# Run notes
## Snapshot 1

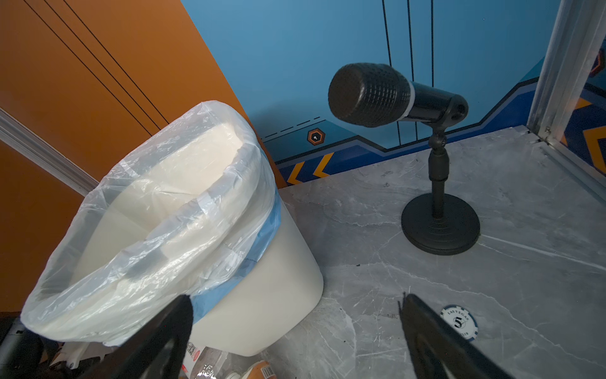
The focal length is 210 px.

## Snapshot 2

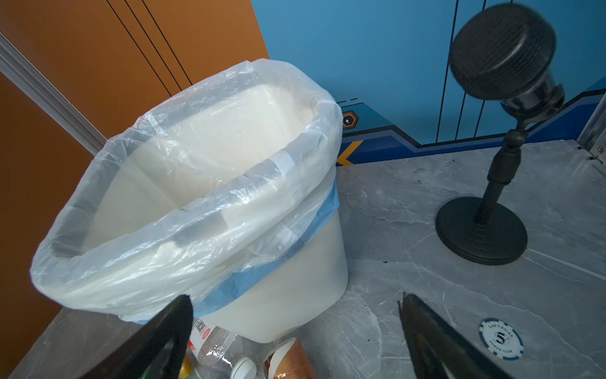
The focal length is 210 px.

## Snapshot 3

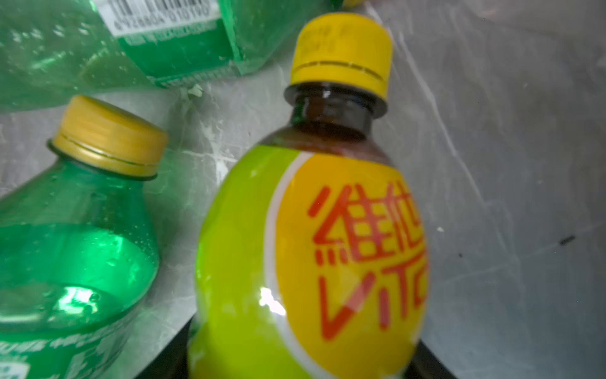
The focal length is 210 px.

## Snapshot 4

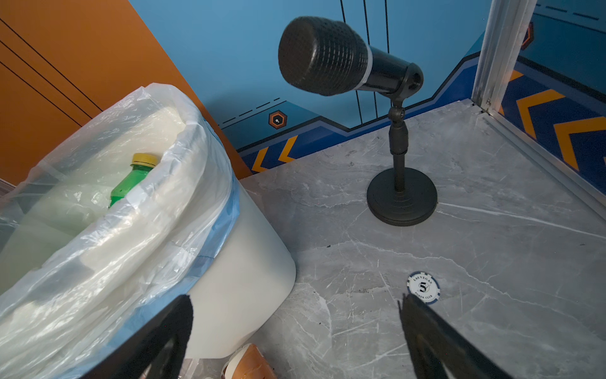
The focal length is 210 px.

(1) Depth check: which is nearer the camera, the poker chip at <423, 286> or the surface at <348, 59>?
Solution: surface at <348, 59>
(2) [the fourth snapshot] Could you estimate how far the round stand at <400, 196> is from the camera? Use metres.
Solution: 0.369
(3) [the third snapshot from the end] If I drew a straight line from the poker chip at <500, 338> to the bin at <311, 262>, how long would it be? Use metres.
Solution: 0.254
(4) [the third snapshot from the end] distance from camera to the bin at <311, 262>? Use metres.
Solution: 0.230
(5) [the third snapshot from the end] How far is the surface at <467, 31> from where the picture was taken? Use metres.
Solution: 0.123
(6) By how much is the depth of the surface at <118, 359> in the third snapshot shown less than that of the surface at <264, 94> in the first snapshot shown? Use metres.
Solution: 0.352
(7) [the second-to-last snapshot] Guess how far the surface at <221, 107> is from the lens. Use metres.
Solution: 0.108
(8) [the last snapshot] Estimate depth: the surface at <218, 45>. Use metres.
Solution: 0.393
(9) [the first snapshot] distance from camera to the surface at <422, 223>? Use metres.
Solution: 0.370
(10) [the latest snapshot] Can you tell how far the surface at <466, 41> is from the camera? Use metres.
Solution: 0.415
